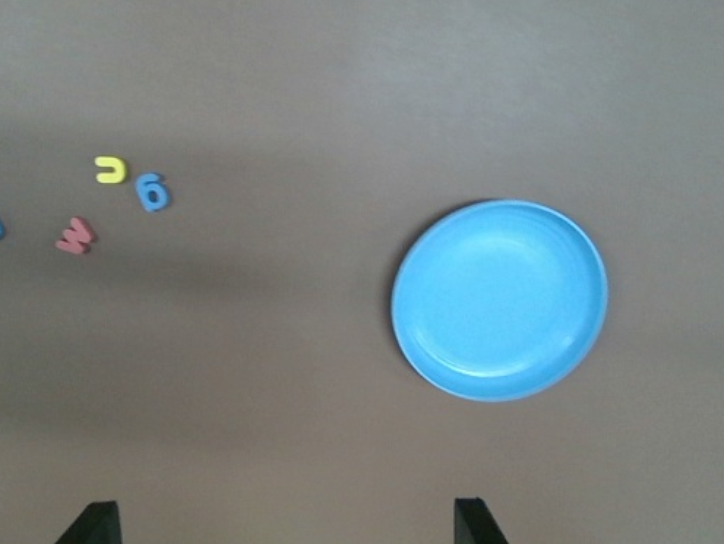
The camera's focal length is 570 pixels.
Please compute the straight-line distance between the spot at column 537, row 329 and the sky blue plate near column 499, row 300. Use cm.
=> About 4.9 cm.
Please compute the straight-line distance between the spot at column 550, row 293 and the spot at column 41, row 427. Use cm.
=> About 54.6 cm.
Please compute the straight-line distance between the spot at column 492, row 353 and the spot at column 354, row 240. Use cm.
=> About 17.6 cm.
